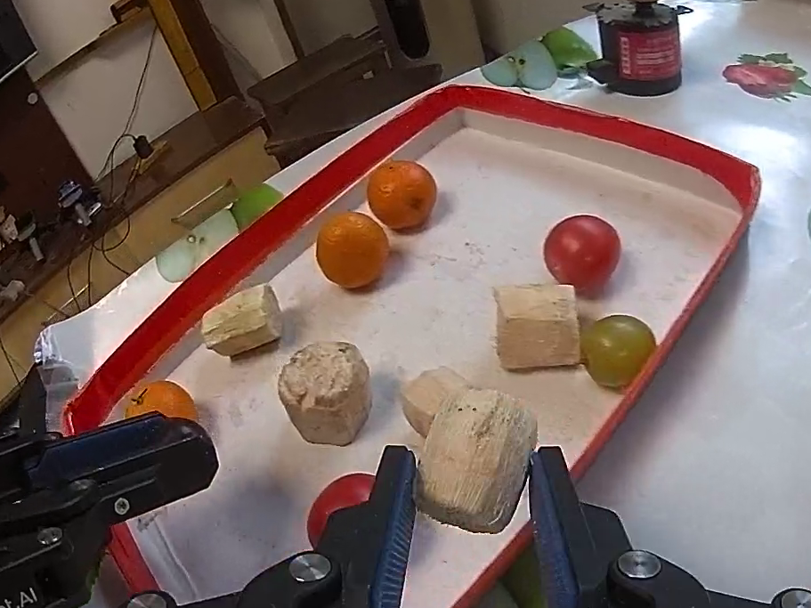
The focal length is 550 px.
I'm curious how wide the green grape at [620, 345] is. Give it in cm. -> 2.4
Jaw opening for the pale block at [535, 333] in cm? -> 2.9
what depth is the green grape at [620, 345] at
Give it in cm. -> 18.5
